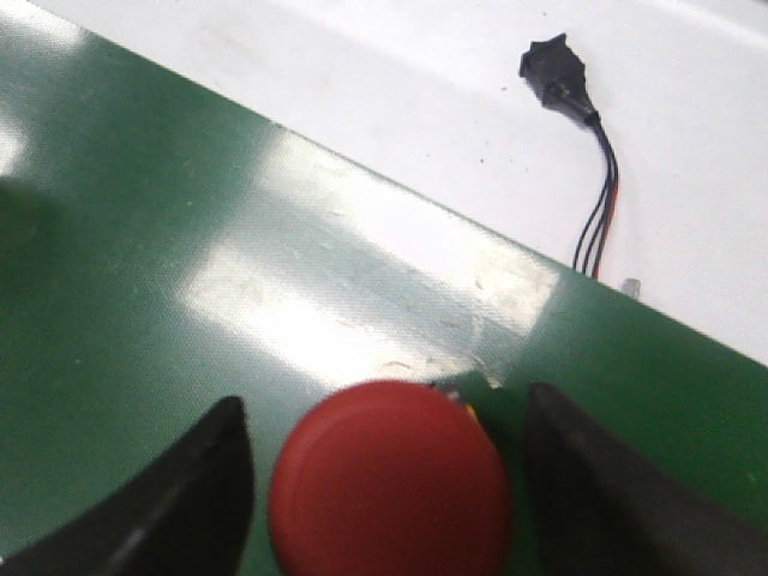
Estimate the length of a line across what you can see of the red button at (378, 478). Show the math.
Real span ≈ 3.8 cm
Edges: (273, 478), (507, 478)
Span in pixels = 507 - 273 = 234 px
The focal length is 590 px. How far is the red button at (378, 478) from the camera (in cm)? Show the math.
Distance = focal length · real span / span in pixels = 590 · 3.8 / 234 = 9.6 cm
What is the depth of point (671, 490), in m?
0.08
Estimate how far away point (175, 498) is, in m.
0.08
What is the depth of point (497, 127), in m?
0.25
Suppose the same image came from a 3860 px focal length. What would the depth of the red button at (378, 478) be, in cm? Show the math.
Distance = focal length · real span / span in pixels = 3860 · 3.8 / 234 = 62.7 cm
